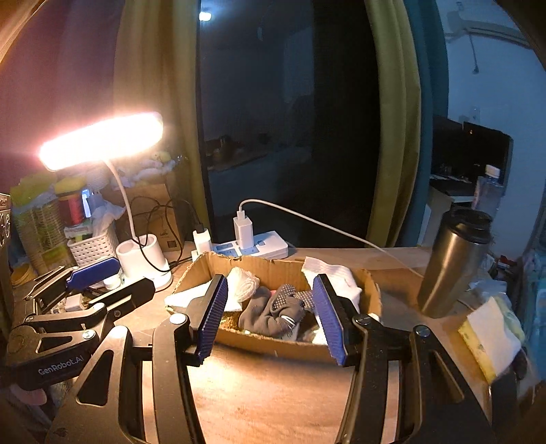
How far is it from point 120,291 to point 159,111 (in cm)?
50.7

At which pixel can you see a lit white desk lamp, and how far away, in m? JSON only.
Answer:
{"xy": [147, 260], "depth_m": 0.331}

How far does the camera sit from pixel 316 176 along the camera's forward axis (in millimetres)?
817

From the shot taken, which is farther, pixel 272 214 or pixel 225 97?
pixel 272 214

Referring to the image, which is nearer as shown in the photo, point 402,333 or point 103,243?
point 402,333

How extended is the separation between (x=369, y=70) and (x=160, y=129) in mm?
878

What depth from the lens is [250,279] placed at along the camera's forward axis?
274 millimetres

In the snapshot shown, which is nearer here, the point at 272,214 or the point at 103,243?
the point at 103,243

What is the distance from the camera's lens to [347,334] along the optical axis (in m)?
0.071

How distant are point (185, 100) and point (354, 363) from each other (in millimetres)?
517

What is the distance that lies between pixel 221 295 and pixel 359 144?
34.22 inches

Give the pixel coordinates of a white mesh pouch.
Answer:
[244,285]

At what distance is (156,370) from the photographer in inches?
1.84

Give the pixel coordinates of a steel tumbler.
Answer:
[450,263]

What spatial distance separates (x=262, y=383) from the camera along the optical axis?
0.201 metres

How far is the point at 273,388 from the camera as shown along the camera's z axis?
19.5cm

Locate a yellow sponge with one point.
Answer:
(485, 345)

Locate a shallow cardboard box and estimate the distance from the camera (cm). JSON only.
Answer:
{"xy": [273, 348], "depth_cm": 21.1}

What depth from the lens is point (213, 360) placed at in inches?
9.04

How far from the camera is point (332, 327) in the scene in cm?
8.1

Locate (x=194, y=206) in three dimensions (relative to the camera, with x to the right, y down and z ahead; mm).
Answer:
(-194, -44, 515)

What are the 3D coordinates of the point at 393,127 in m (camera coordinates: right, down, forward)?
(0.459, -0.356, 0.629)
